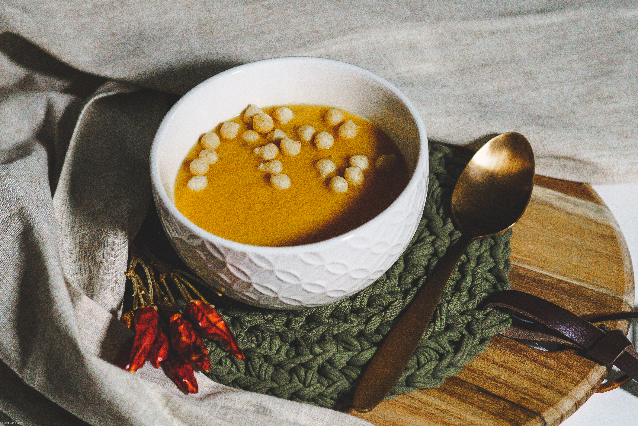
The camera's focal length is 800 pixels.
Looking at point <307, 136> and the bowl rim at <295, 248>, the one further back is point <307, 136>.
Looking at the white ceramic bowl at <307, 260> and the green knitted placemat at <372, 314>, the one further back is the green knitted placemat.
Looking at the dried red chili pepper at <143, 336> and the golden spoon at <474, 218>, the one further back is the golden spoon.
Looking at point <80, 24> and the brown leather loop at <609, 347>, the one further back is point <80, 24>.
Measured from the camera, point <296, 181> is 43.3cm away.
In this image, the depth of point <533, 280> is roughly 46.4cm.
The bowl rim at <295, 248> lies at a distance from the white ceramic bowl at <307, 260> of about 1.0cm.
